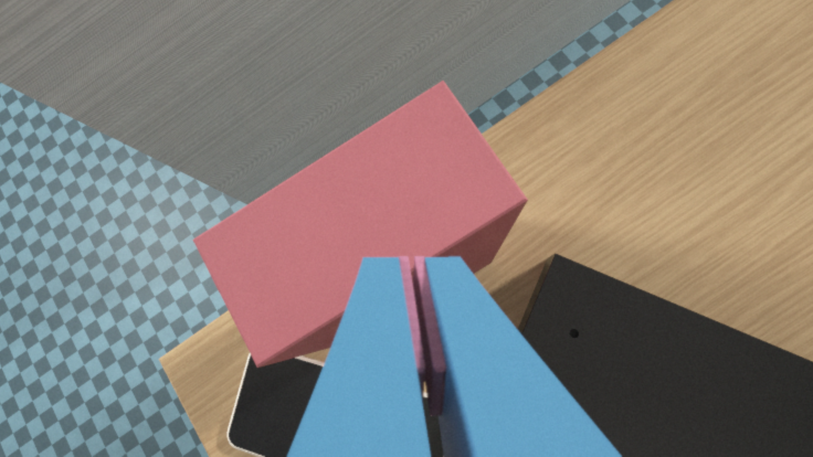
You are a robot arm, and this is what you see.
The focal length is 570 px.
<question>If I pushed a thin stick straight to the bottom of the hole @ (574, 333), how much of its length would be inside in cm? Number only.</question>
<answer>1.0</answer>
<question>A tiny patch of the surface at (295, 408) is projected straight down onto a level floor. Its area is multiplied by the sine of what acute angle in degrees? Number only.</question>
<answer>90</answer>
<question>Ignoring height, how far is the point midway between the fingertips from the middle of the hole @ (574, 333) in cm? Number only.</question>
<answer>7.7</answer>
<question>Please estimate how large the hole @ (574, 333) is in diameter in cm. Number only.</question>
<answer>0.5</answer>
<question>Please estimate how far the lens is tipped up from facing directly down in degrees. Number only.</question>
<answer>10</answer>
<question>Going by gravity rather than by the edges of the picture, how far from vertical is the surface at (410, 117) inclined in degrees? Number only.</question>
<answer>90</answer>
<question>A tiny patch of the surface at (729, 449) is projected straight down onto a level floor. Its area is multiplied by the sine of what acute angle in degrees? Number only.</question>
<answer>90</answer>
